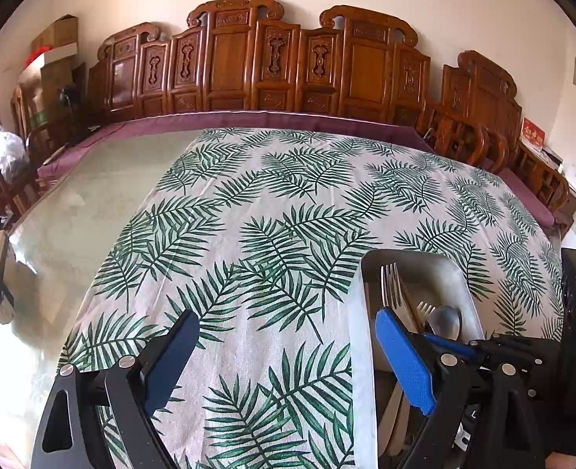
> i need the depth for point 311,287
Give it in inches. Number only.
9.8
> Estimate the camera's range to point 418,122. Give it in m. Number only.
1.049
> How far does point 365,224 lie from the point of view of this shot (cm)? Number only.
32.6
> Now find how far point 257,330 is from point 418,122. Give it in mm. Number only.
1304
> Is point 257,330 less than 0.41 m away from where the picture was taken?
yes
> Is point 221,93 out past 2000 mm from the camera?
no
